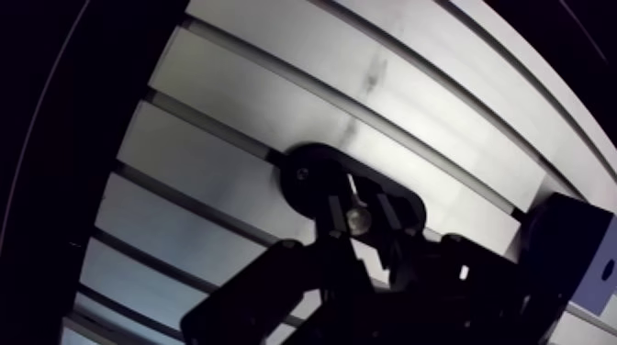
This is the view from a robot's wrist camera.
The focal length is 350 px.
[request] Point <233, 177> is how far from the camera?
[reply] about 8.4 in
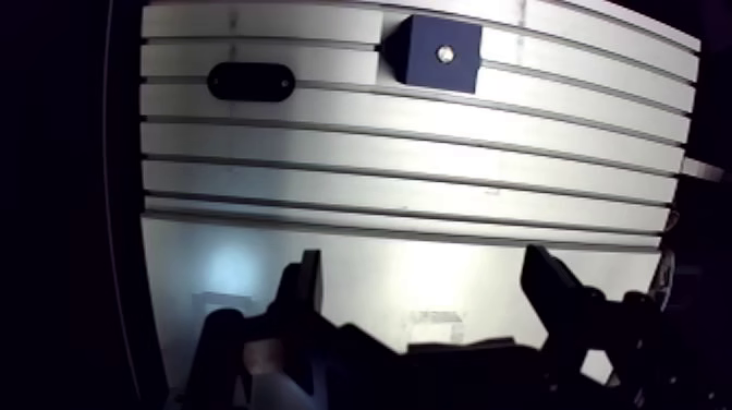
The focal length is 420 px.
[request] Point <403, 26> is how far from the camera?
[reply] about 16.6 in
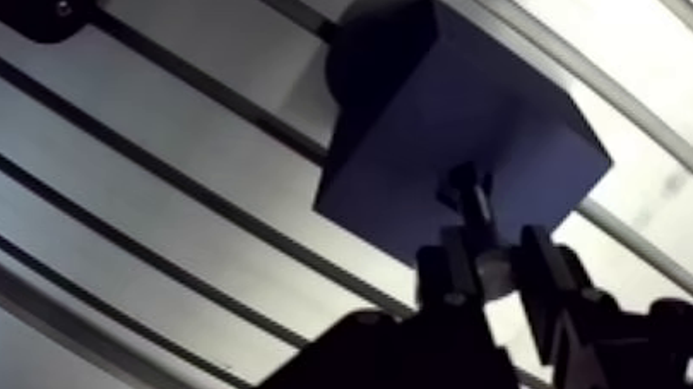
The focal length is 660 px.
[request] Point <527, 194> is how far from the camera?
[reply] about 8.5 in
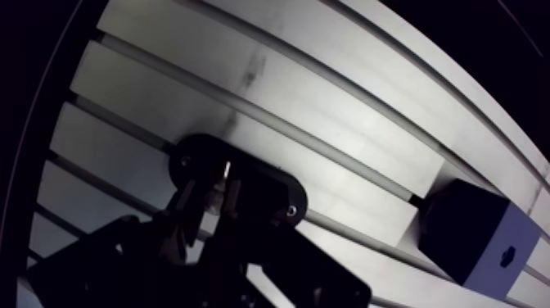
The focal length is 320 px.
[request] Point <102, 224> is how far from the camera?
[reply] about 8.6 in
